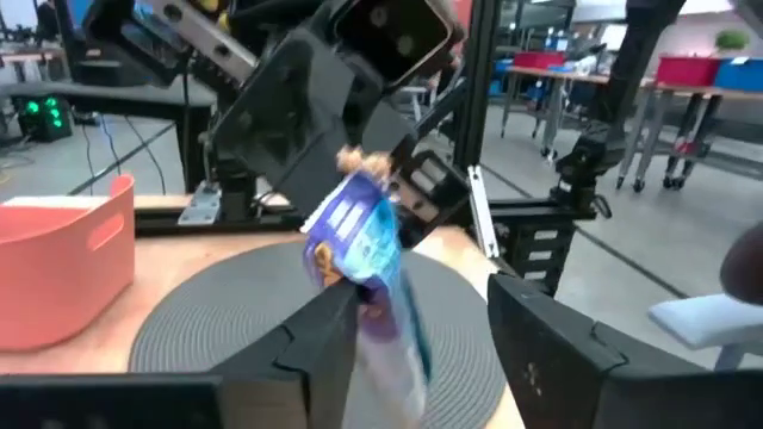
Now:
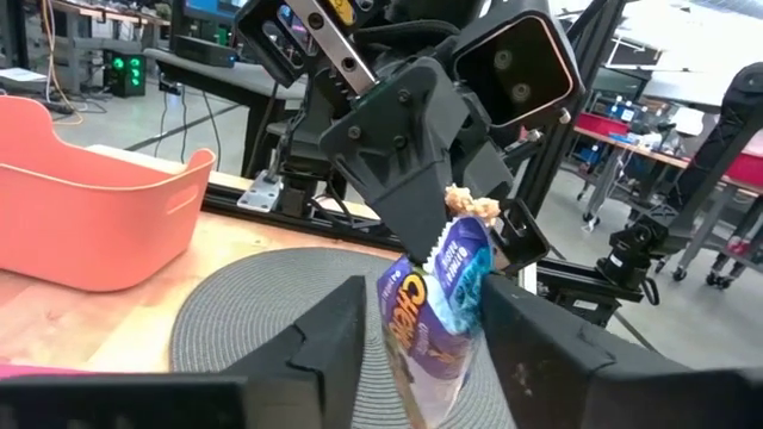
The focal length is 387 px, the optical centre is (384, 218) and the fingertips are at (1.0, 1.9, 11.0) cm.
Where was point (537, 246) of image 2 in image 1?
[456, 189]
